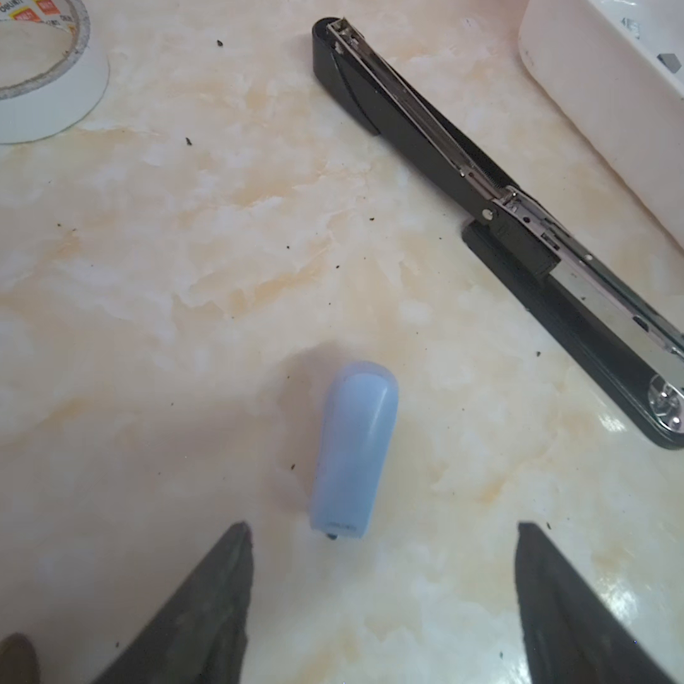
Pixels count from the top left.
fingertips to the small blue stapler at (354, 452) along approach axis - 5.5 cm
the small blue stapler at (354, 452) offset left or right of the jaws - left by 0.8 cm
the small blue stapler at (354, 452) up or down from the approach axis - down
